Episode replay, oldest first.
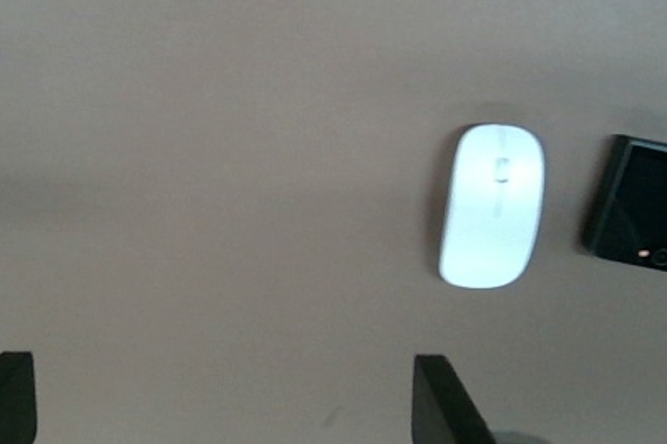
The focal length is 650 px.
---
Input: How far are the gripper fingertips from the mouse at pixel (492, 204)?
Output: Roughly 285 mm
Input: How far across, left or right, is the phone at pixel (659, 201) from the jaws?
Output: Right 267 mm
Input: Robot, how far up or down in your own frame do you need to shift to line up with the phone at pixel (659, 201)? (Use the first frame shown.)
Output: Up 4 mm
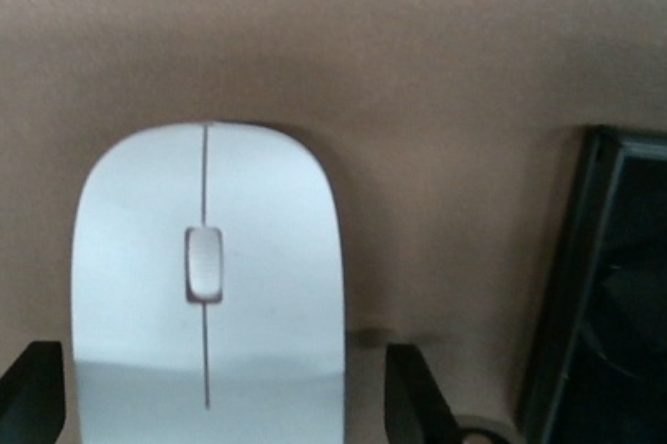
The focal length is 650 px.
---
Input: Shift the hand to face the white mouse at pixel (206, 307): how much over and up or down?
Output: Left 1 mm, up 35 mm
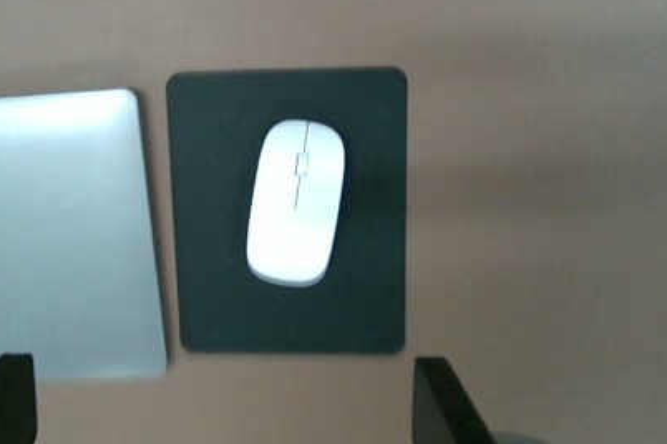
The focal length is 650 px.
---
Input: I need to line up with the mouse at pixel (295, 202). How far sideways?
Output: Right 31 mm
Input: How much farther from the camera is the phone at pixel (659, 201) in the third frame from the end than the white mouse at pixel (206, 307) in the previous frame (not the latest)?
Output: 293 mm
